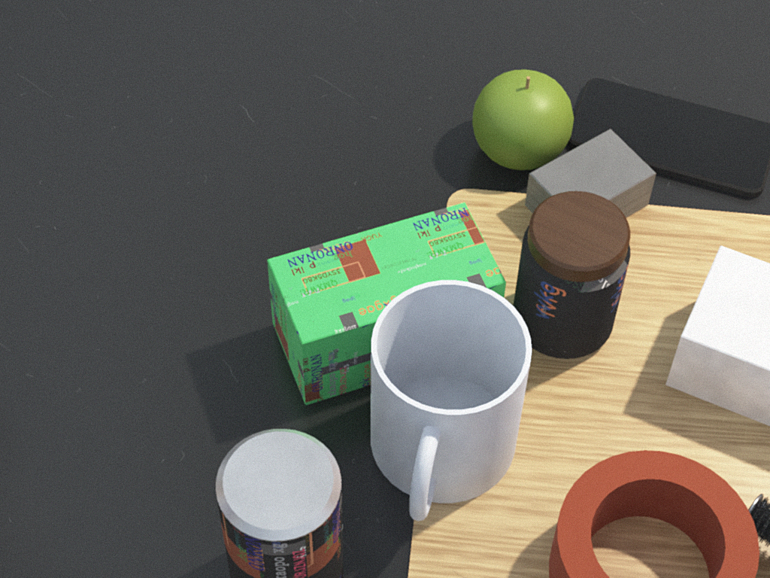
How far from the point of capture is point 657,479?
2.844 feet

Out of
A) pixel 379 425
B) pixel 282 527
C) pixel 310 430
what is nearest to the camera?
pixel 282 527

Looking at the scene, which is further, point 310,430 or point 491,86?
point 491,86

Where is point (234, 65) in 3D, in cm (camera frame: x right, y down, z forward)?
(-11.2, -16.8, 111.9)

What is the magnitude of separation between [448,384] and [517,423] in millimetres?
82

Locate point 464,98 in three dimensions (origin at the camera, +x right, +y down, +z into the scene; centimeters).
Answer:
(5.9, -14.1, 110.3)

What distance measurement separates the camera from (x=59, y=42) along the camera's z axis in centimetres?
113.0

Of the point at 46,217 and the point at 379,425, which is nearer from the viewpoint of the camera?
the point at 379,425

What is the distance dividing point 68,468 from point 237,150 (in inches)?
10.76

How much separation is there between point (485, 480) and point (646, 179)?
0.821 feet

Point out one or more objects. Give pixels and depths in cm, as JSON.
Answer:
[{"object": "jar", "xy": [572, 273], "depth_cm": 89.2}, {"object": "mug", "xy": [449, 370], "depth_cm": 95.0}]

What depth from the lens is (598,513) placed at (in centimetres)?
87.0

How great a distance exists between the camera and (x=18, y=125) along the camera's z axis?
1.082m

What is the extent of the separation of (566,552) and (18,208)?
45.6cm

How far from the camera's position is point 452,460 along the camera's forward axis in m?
0.866

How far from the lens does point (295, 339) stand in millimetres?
910

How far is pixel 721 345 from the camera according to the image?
90.9 centimetres

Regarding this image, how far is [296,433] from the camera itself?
799 millimetres
